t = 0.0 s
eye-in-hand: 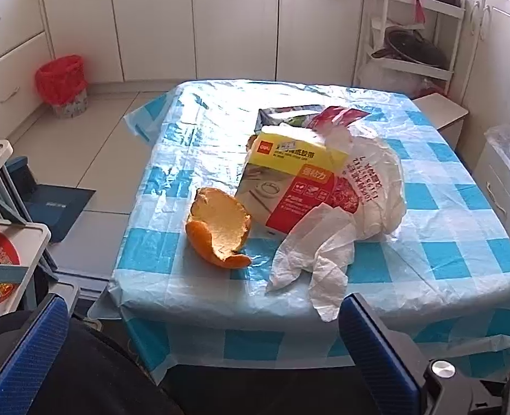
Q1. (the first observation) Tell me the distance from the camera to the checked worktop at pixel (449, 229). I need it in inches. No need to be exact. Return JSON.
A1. {"result_in": 15}

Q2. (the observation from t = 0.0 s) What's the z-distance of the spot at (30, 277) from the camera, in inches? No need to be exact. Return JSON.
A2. {"result_in": 16}

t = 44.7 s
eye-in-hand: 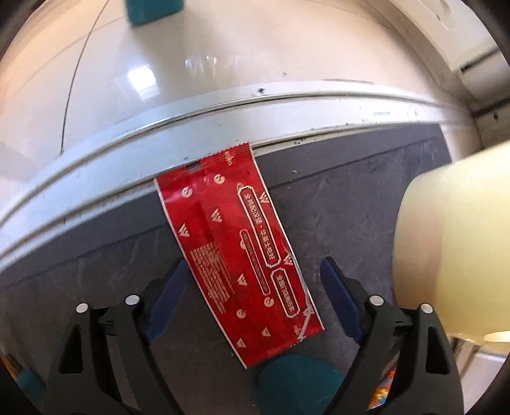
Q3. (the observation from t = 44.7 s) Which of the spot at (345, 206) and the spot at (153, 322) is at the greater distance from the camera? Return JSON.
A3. {"result": "spot at (345, 206)"}

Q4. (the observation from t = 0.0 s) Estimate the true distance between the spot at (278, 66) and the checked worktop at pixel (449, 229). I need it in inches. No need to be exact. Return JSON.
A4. {"result_in": 49}

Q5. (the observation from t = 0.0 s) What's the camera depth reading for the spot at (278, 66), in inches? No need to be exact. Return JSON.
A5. {"result_in": 56}

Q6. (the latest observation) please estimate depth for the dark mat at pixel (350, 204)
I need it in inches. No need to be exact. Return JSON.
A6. {"result_in": 6}

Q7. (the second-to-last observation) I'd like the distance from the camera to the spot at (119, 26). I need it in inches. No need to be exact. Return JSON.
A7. {"result_in": 50}

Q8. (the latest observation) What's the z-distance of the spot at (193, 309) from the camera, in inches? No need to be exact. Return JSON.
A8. {"result_in": 4}

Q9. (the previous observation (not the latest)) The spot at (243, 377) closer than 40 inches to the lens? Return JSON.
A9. {"result": true}

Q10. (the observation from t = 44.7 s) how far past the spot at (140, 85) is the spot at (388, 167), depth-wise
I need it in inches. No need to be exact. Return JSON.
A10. {"result_in": 2}

